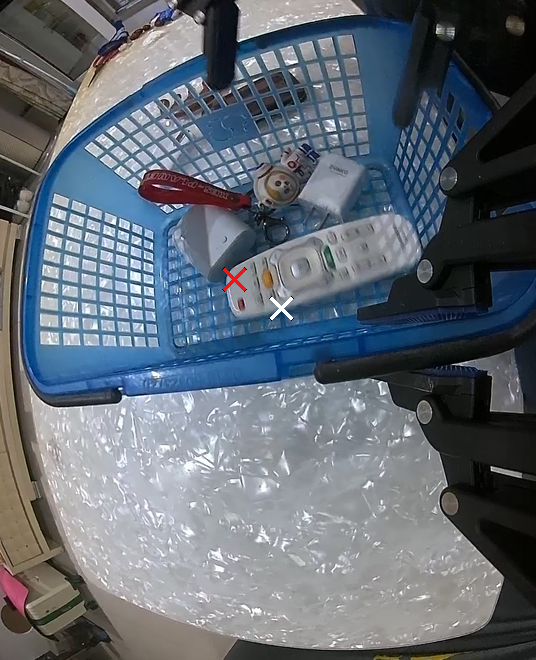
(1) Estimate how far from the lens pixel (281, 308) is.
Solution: About 21.0 centimeters
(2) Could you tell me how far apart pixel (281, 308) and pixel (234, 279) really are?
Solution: About 4.1 centimeters
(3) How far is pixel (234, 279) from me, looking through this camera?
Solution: About 22.0 centimeters
